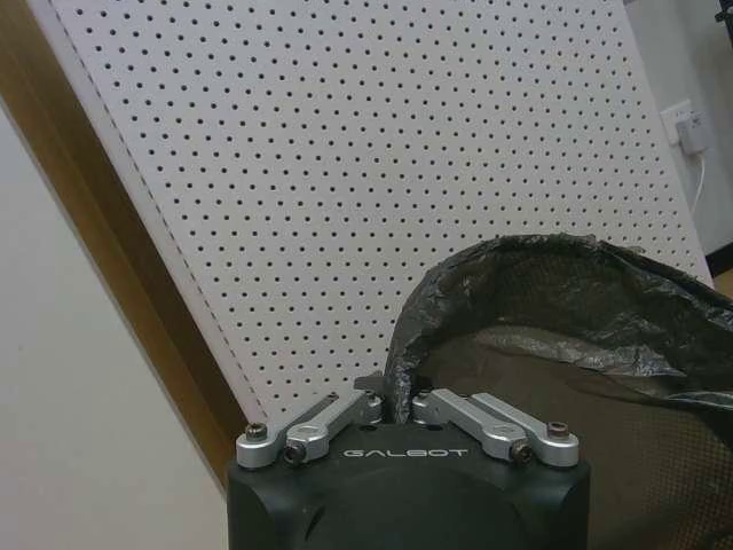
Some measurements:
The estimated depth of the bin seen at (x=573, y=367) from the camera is 10.4 in.
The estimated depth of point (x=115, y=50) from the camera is 15.0 in.
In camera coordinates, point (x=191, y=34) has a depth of 15.3 in.
